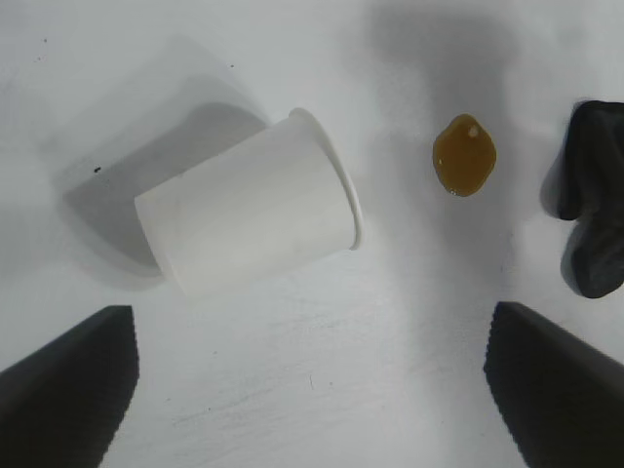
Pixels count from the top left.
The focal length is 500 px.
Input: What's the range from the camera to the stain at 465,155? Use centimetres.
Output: Roughly 29.4 centimetres.
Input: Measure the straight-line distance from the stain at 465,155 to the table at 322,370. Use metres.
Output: About 0.147 metres, straight-line.
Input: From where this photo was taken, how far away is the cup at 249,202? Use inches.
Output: Approximately 7.4 inches.
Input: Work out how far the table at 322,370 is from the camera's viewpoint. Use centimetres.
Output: Estimated at 27.2 centimetres.
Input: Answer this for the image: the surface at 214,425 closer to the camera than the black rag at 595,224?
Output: yes
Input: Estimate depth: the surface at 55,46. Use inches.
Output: The depth is 8.1 inches.
